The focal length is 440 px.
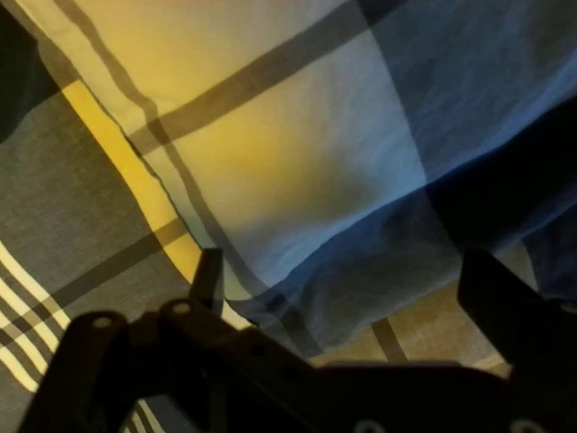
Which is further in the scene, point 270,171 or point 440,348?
point 440,348

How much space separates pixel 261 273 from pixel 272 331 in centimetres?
3.8

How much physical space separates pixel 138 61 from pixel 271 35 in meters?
0.043

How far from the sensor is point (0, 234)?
0.191m

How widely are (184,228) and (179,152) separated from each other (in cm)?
6.5

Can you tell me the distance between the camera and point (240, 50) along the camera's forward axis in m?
0.129

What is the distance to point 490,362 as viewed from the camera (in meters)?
0.250

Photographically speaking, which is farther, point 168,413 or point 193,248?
point 168,413

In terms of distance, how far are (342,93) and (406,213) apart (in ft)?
0.222

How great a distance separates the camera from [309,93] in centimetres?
13.6

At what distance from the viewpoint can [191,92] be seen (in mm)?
136

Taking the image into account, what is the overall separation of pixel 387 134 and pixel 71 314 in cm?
17.0

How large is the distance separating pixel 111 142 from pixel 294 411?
5.96 inches

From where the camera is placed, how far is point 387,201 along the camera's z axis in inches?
6.72

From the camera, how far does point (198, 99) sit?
137 mm

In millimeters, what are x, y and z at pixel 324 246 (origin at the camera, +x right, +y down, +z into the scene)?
(15, 12, 184)

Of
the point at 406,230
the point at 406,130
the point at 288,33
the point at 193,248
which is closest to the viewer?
the point at 288,33

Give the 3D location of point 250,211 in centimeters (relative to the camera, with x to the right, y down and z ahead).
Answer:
(-1.4, -0.2, 15.9)

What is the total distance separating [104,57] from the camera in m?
0.138

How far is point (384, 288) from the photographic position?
19.5cm

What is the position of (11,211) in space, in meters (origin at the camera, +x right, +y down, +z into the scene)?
(-0.124, -0.002, 0.189)

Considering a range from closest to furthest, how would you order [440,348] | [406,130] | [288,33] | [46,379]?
[46,379] < [288,33] < [406,130] < [440,348]
